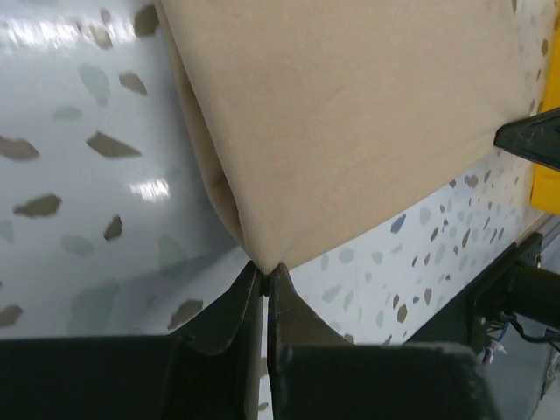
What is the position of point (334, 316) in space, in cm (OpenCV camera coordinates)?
(3.4, 7.1, 23.3)

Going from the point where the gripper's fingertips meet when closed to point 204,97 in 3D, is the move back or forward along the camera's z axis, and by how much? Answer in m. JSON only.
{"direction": "back", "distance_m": 0.021}

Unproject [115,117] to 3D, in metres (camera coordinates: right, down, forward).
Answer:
(-0.062, -0.034, 0.123)

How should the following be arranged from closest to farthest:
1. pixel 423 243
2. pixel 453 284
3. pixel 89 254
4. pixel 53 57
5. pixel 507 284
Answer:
pixel 53 57
pixel 89 254
pixel 423 243
pixel 453 284
pixel 507 284

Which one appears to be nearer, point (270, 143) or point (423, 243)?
point (270, 143)

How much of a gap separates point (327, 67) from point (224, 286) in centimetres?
11.7

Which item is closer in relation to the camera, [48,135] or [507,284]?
[48,135]

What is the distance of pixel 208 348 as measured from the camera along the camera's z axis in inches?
2.52

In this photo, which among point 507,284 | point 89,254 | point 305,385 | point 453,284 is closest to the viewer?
point 305,385

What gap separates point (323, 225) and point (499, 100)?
174 millimetres

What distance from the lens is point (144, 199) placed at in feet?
0.446

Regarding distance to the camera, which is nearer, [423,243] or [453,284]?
[423,243]

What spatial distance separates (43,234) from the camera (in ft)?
0.384

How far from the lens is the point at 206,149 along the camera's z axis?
0.440 ft

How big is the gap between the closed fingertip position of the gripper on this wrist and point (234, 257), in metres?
0.028

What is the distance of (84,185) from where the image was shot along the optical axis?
0.122m

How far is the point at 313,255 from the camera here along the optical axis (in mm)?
166

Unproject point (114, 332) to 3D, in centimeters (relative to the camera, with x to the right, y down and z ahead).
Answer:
(-7.1, 5.0, 14.1)

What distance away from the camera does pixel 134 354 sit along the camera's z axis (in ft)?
0.106

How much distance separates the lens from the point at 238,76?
134 mm

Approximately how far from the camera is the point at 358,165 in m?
0.180

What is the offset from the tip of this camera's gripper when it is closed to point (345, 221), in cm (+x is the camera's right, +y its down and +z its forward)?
(3.9, -2.0, 2.8)

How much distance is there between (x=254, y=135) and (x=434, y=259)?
0.234 metres

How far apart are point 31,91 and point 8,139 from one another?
0.055 ft

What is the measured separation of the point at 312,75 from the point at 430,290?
0.804ft

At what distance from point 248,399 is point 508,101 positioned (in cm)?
26.7

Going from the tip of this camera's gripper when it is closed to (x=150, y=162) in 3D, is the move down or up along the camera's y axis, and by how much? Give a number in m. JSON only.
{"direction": "up", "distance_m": 0.044}
